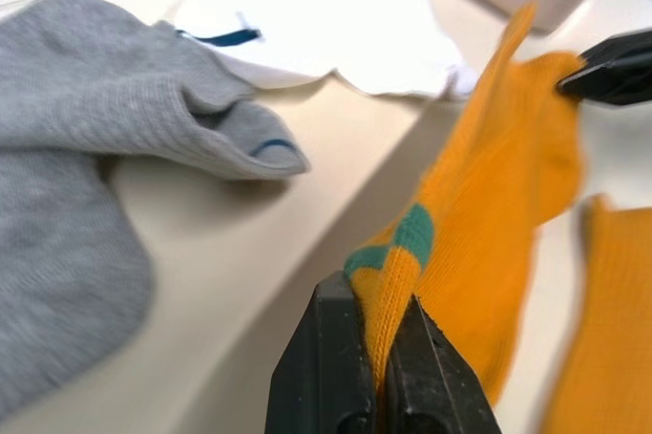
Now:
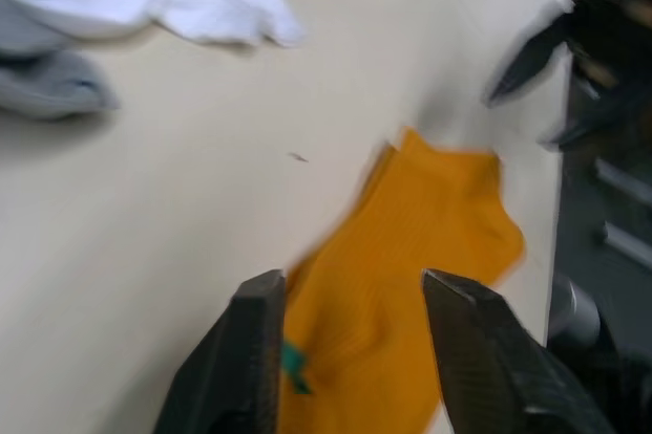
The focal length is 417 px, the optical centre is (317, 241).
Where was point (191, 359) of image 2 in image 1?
on the gripper
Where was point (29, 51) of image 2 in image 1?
[220, 104]
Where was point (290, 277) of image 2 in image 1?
hidden
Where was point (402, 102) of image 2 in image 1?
[596, 172]
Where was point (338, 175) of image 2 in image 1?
[540, 262]
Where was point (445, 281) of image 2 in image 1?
on the gripper
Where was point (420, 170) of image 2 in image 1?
[638, 262]
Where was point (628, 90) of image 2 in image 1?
out of view
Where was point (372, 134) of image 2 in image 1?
[569, 211]
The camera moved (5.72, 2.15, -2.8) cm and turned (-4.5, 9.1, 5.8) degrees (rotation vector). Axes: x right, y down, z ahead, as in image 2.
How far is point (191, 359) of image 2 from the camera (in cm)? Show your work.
In image 1: it moves with the camera, so can't triangulate
Depth by eye ≈ 6.7 cm
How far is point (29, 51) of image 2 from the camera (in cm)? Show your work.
In image 1: (220, 104)
Lens distortion: small
Corrected for the turn = (220, 104) rotated by (4.5, -9.1, -5.8) degrees = (126, 73)
Disparity in x = 126 - 29 = 97 px
Pixels from centre = 126 - 317 = -191 px
Depth = (focal length · move right - pixels from centre · move ahead) / disparity = (417 · 5.72 - (-191) · (-2.8)) / 97 = (2385.24 - 534.8) / 97 = 1850.44 / 97 = 19.1 cm
